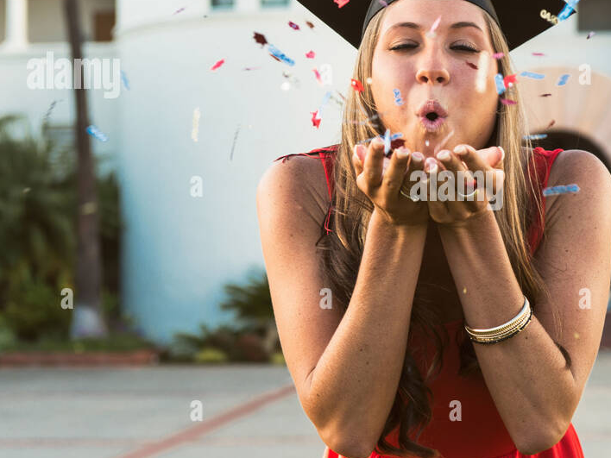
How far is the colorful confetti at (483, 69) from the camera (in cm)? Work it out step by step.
Opposite edges: (485, 51), (480, 93)
Real span ≈ 6.2 cm
Span in the image = √((485 - 480)² + (93 - 51)²) = 42 px
Focal length ≈ 1060 px
Depth = focal length · real span / span in the image = 1060 · 6.2 / 42 = 156.5 cm
